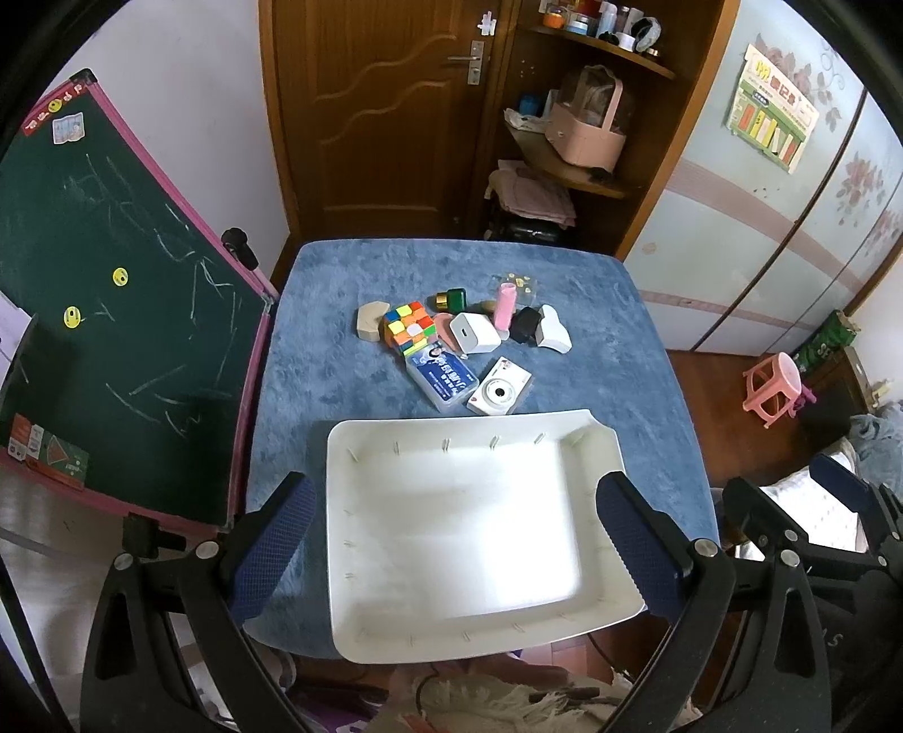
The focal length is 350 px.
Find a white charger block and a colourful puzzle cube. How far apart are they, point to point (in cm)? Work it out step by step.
White charger block: pixel (474, 332), depth ≈ 45.9 cm
Colourful puzzle cube: pixel (409, 329), depth ≈ 44.4 cm
Offset in the image plane ≈ 8.5 cm
Depth offset = 45.9 − 44.4 = 1.5 cm
Distance = √(offset in the image plane² + depth offset²) = √(8.5² + 1.5²) = 8.6 cm
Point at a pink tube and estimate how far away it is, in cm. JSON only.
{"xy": [506, 299], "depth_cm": 44.7}
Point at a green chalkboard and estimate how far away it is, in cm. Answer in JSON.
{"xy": [164, 395], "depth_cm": 38.1}
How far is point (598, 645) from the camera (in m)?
0.815
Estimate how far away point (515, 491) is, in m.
0.403
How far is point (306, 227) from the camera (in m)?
1.470
